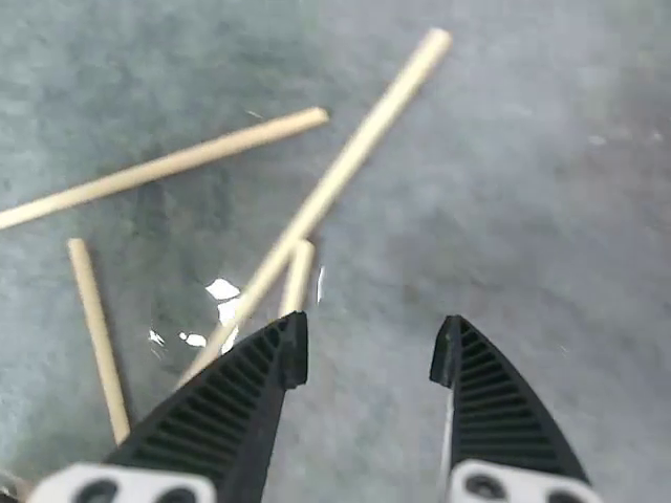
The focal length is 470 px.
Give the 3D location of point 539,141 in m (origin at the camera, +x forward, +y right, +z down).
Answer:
(0.157, 0.064, -0.036)

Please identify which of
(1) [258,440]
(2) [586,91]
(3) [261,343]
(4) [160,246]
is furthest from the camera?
(4) [160,246]

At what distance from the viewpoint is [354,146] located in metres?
0.163

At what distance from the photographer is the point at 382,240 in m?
0.166

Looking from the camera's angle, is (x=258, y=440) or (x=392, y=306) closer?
(x=258, y=440)

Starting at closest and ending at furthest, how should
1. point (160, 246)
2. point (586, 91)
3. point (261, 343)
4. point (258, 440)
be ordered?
1. point (258, 440)
2. point (261, 343)
3. point (586, 91)
4. point (160, 246)

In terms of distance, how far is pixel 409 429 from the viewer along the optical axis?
170 mm

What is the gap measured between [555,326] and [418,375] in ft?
0.162

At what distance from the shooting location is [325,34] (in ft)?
0.530

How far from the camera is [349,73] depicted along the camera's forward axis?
6.37 inches

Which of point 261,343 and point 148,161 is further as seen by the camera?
point 148,161

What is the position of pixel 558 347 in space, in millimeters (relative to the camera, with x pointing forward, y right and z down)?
(162, 72, 32)

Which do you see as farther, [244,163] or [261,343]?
[244,163]

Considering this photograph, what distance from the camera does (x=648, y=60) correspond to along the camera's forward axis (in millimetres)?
151

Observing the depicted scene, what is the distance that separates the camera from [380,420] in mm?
171

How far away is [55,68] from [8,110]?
0.025m

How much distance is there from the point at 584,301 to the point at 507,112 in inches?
2.68

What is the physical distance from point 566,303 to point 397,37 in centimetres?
10.6

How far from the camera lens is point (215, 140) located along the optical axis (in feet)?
0.556

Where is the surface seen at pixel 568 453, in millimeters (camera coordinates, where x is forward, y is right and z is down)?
(82, 38, 35)

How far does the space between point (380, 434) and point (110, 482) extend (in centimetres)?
11.6

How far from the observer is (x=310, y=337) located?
17.2 centimetres

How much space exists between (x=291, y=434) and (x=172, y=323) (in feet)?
0.199
